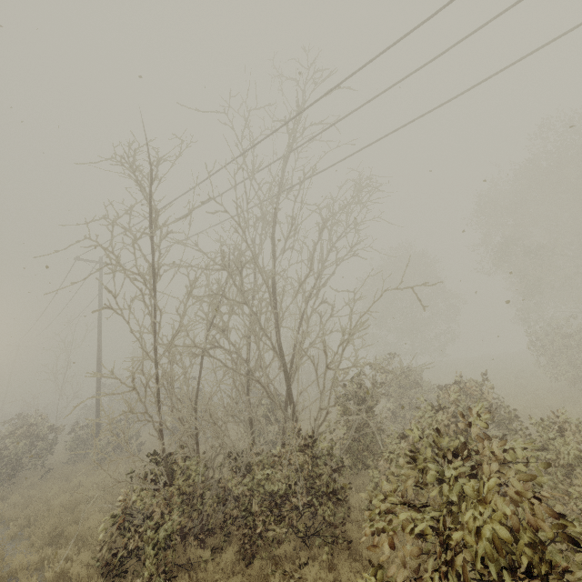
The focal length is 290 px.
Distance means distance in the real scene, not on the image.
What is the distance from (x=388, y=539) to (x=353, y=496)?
6366 mm

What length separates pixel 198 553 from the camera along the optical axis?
654cm

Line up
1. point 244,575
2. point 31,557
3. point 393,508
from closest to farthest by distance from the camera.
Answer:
point 393,508 → point 244,575 → point 31,557

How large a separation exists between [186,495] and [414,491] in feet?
17.7

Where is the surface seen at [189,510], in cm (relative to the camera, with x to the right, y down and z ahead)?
(-237, 514, 681)

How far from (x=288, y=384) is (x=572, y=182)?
79.4 ft

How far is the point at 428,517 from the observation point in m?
3.44

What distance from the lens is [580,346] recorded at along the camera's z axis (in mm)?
16094

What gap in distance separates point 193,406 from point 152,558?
309 centimetres

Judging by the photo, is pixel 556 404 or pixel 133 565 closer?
pixel 133 565

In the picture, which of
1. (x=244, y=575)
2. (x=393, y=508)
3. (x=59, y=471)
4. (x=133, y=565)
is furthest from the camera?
(x=59, y=471)

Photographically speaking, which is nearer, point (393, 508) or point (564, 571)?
point (564, 571)

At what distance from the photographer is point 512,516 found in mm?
2814

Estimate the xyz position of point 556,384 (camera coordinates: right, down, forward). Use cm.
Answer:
(1588, 557, 1738)

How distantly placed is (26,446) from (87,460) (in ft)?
9.48

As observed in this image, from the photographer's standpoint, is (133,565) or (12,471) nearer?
(133,565)

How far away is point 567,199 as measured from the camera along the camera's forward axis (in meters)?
21.3

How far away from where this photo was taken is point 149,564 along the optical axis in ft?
18.3

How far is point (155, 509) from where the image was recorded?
242 inches

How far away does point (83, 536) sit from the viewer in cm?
827

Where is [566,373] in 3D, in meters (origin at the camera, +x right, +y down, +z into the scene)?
(14.64, 4.37, 15.44)
